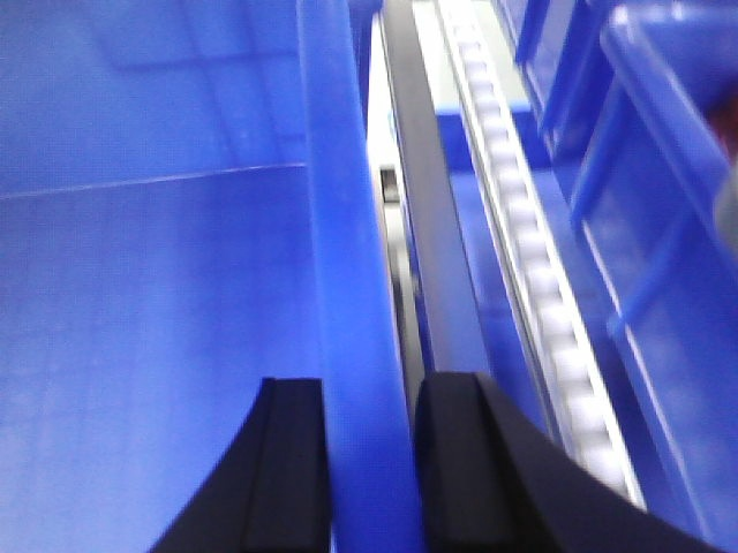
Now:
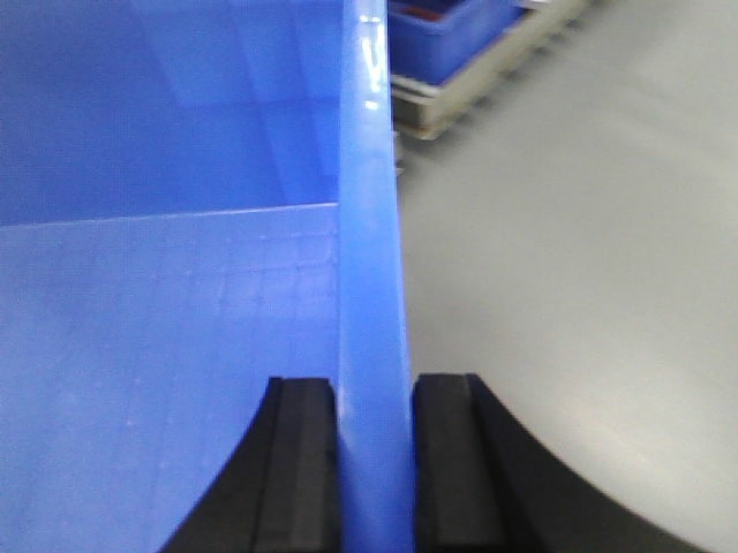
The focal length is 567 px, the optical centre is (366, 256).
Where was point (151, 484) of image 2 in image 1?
[164, 486]
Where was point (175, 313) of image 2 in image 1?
[179, 309]
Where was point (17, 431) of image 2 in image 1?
[19, 431]
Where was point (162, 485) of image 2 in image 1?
[175, 487]
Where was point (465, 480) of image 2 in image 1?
on the gripper
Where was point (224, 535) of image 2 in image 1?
on the gripper
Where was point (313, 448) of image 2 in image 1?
on the gripper
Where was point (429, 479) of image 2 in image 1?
on the gripper
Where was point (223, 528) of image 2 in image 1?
on the gripper
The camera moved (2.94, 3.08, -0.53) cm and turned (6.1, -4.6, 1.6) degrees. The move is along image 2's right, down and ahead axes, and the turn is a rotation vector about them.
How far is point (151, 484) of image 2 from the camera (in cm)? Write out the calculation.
Match in image 1: (164, 486)
Lens distortion: small
Without the rotation = (164, 486) rotated by (-6.1, 4.6, -1.6) degrees = (213, 558)
Disparity in y = 558 - 484 = 74 px
Pixels from centre = 558 - 256 = 302 px
Depth = (focal length * move down - pixels from centre * move ahead) / disparity = (567 * 3.08 - 302 * (-0.53)) / 74 = (1746.36 - (-160.06)) / 74 = 1906.42 / 74 = 25.8 cm
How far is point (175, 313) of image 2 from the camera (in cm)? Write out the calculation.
Match in image 1: (179, 309)
Lens distortion: small
Without the rotation = (179, 309) rotated by (-6.1, 4.6, -1.6) degrees = (228, 373)
Disparity in y = 373 - 313 = 60 px
Pixels from centre = 373 - 256 = 117 px
Depth = (focal length * move down - pixels from centre * move ahead) / disparity = (567 * 3.08 - 117 * (-0.53)) / 60 = (1746.36 - (-62.01)) / 60 = 1808.37 / 60 = 30.1 cm
